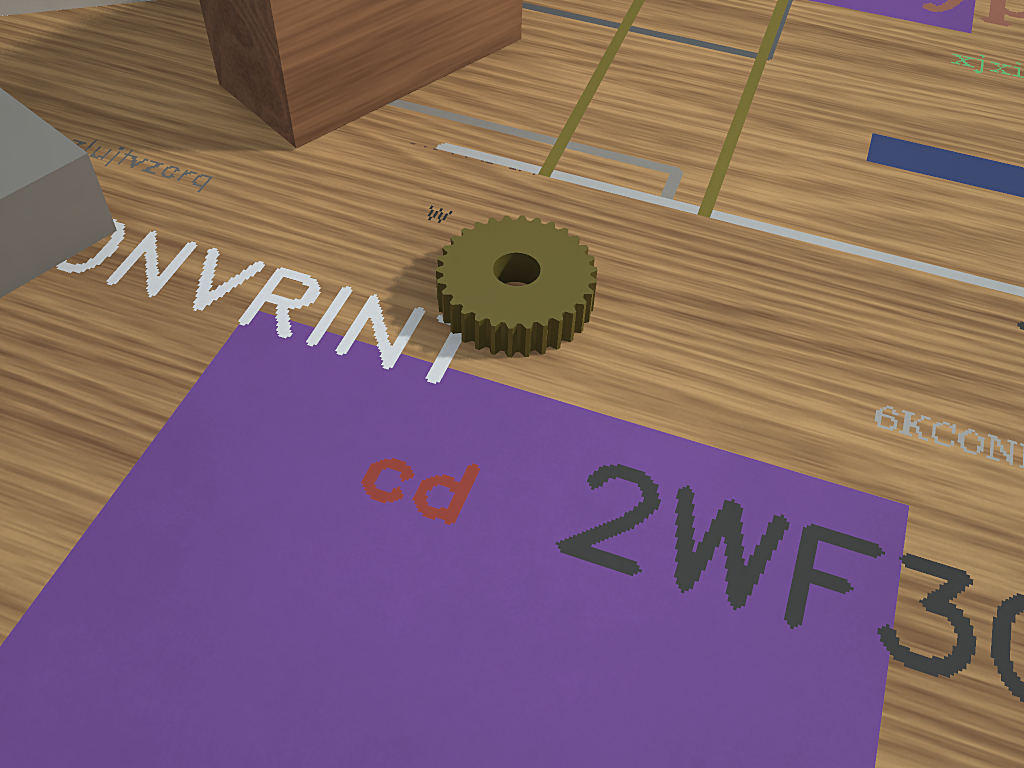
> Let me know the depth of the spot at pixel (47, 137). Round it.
23 cm.
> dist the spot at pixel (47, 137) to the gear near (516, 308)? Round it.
12 cm.
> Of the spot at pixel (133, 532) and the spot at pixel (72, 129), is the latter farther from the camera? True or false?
True.
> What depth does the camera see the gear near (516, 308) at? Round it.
22 cm.
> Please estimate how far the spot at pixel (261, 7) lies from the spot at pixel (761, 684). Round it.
19 cm.
